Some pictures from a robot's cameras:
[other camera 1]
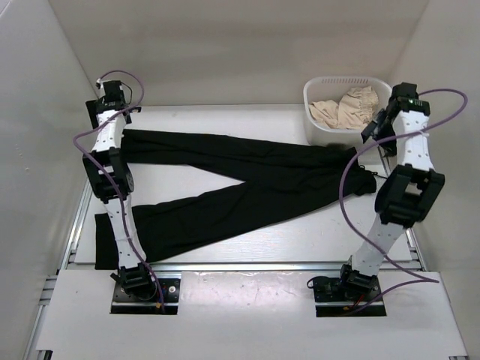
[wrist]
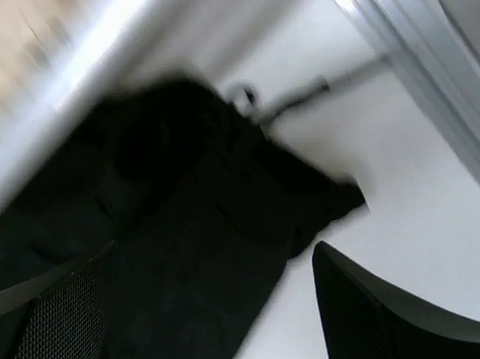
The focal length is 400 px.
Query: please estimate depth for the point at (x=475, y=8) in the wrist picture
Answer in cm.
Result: 24.5
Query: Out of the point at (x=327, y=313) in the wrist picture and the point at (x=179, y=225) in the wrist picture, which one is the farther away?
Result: point at (x=179, y=225) in the wrist picture
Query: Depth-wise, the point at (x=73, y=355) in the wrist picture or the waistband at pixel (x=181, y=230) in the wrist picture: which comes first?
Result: point at (x=73, y=355) in the wrist picture
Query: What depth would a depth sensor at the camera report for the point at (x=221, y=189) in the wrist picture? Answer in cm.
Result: 28.8
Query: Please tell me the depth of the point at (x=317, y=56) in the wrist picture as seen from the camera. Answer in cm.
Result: 26.2
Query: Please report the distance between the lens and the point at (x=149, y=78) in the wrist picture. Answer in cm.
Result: 27.3
